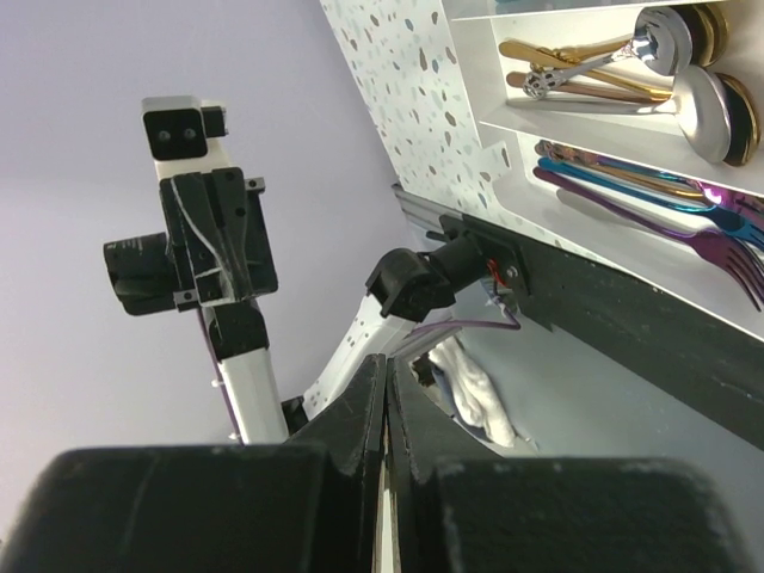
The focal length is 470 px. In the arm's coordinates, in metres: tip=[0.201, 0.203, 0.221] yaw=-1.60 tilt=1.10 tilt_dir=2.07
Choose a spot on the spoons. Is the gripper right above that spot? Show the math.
Spoons: at (645, 60)
Spot straight below the gripper: right of the image
Error right in the image ≈ -0.064 m
Error up in the image ≈ -0.049 m
Image right, in the arm's axes = (cos(yaw), sin(yaw)) = (cos(-1.60), sin(-1.60)) = (-0.029, -1.000)
Image up, in the arm's axes = (-sin(yaw), cos(yaw)) = (1.000, -0.029)
Move = error right × image right + error up × image up = -0.064 × (-0.029, -1.000) + (-0.049) × (1.000, -0.029) = (-0.047, 0.065) m
New position = tip + move = (0.201, 0.203) + (-0.047, 0.065) = (0.154, 0.268) m
Length of the move = √((-0.047)² + 0.065²) = 0.080 m
Lined up (within 0.02 m)? 0.080 ≥ 0.02, so no
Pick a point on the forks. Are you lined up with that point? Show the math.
Forks: at (669, 203)
Spot straight below the gripper: right of the image
Error right in the image ≈ -0.001 m
Error up in the image ≈ -0.110 m
Image right, in the arm's axes = (cos(yaw), sin(yaw)) = (cos(-1.60), sin(-1.60)) = (-0.029, -1.000)
Image up, in the arm's axes = (-sin(yaw), cos(yaw)) = (1.000, -0.029)
Move = error right × image right + error up × image up = -0.001 × (-0.029, -1.000) + (-0.110) × (1.000, -0.029) = (-0.110, 0.004) m
New position = tip + move = (0.201, 0.203) + (-0.110, 0.004) = (0.091, 0.207) m
Length of the move = √((-0.110)² + 0.004²) = 0.110 m
Lined up (within 0.02 m)? 0.110 ≥ 0.02, so no
